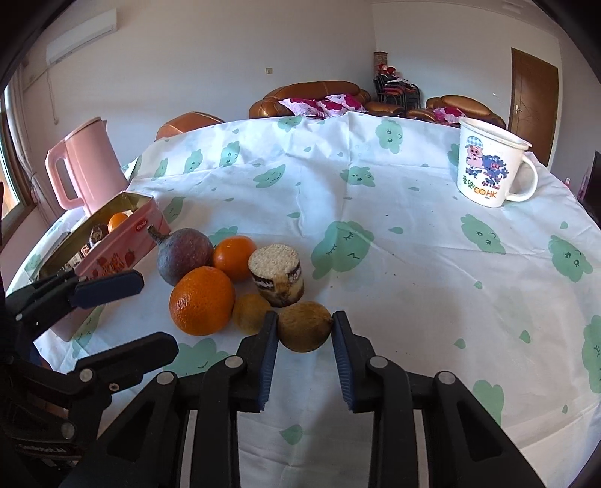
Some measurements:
- Which is the more faraway one, the surface at [337, 166] or the small brown fruit at [305, 332]?
= surface at [337, 166]
- Guess how far the surface at [294, 384] is from the lens. (in cm)
= 11.1
- Report the depth value at the surface at [232, 358]. (in cm)
= 7.8
- Estimate the camera's range to the surface at [351, 317]. (in cm)
= 13.8
- Compute the depth of the surface at [180, 97] in camera coordinates. (in cm)
= 170.4
- For the log: distance between the small brown fruit at [305, 332] and the surface at [337, 166] (cm)?
= 26.7
